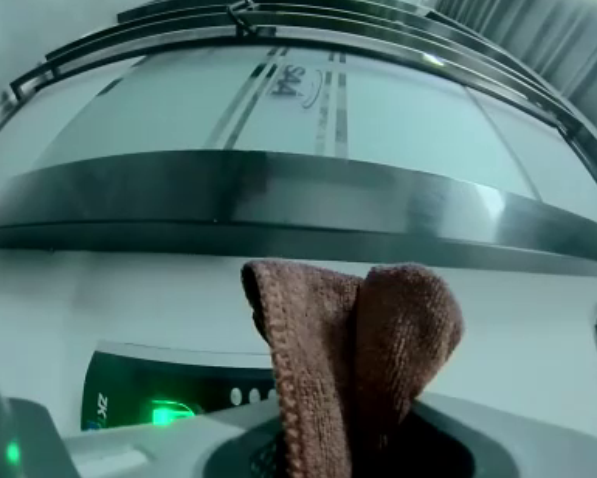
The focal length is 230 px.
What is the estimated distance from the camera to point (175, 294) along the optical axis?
0.552 feet

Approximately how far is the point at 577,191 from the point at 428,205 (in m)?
0.700

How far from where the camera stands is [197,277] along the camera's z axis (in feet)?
0.577

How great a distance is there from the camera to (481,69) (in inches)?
22.59

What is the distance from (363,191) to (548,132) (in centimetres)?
106.9

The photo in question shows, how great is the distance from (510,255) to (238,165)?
26.4 centimetres

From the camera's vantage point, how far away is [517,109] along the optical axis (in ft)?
2.070

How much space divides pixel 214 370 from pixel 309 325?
0.235ft

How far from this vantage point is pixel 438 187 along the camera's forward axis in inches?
7.63

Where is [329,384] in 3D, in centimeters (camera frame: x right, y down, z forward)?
(0.8, 4.4, 6.4)

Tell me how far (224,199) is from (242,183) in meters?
0.020

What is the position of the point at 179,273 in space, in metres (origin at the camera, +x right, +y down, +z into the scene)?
(-0.091, 0.025, 0.177)

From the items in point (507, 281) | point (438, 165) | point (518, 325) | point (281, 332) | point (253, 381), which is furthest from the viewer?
point (438, 165)

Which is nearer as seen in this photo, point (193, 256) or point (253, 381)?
point (253, 381)

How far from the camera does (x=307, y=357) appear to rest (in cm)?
6.7

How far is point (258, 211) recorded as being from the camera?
0.556ft

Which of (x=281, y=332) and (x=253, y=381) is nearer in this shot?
(x=281, y=332)

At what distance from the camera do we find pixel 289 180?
18.9cm

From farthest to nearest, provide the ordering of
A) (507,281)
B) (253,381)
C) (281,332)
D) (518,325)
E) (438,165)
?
(438,165)
(507,281)
(518,325)
(253,381)
(281,332)

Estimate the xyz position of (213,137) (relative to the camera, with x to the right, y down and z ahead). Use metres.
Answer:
(-0.142, -0.163, 0.378)

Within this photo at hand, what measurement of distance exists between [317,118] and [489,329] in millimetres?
418

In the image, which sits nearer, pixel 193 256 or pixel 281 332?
pixel 281 332

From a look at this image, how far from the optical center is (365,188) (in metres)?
0.187
